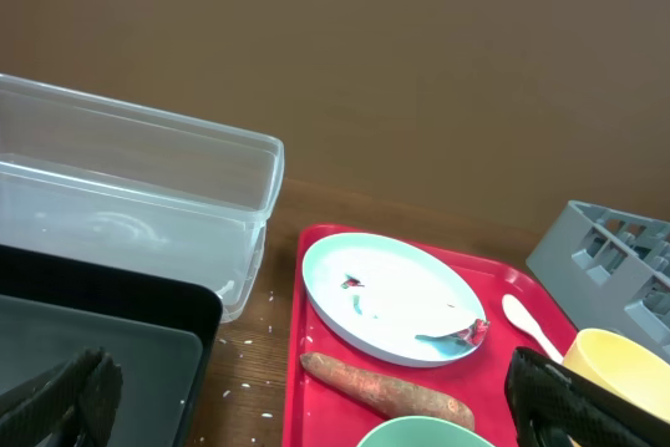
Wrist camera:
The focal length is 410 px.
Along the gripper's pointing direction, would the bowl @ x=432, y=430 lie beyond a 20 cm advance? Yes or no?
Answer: No
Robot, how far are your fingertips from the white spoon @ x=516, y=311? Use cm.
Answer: The white spoon @ x=516, y=311 is 40.5 cm away.
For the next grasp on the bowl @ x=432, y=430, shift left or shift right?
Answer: Pretty sure it's right.
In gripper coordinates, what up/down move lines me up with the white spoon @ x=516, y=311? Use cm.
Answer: Move the gripper 20.1 cm down.
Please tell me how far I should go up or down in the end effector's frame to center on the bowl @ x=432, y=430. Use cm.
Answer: Roughly 14.4 cm down.
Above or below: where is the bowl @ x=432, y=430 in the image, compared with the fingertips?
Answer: The bowl @ x=432, y=430 appears below the fingertips in the image.
